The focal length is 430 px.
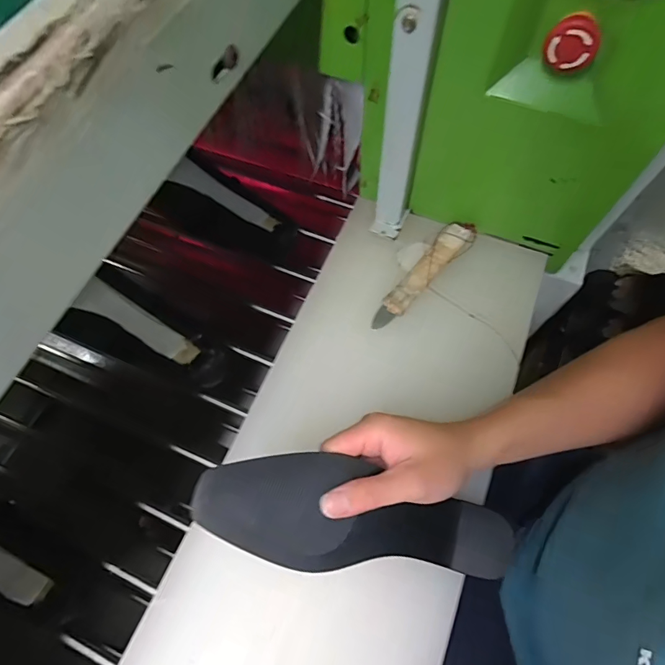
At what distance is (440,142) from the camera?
0.423 m

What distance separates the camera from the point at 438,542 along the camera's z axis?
1.183ft

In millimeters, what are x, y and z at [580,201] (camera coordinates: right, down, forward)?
(247, -130, 429)

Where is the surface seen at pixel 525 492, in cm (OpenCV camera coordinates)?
(21.9, 18.1, 49.0)

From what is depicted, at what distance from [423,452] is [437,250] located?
0.247 m

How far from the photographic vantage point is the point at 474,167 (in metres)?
0.436

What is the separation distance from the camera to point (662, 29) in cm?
31.7

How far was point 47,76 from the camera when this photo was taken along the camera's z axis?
6.65 inches

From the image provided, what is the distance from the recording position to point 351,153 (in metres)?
0.507

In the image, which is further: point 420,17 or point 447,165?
point 447,165

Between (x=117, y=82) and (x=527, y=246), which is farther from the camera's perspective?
(x=527, y=246)

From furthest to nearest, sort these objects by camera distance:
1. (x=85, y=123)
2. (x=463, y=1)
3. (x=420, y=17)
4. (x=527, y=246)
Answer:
1. (x=527, y=246)
2. (x=463, y=1)
3. (x=420, y=17)
4. (x=85, y=123)

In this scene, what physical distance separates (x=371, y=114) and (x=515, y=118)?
13.9cm

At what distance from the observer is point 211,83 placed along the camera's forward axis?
258mm

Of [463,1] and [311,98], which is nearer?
[463,1]

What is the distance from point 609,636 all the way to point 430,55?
0.414m

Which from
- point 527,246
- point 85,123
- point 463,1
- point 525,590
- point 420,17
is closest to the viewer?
point 85,123

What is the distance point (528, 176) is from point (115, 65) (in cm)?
37.1

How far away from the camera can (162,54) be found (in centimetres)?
21.5

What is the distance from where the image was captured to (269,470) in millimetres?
328

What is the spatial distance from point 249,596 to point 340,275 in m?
0.335

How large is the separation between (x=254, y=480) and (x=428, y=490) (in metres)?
0.134

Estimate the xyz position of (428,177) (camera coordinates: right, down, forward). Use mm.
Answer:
(104, -168, 467)
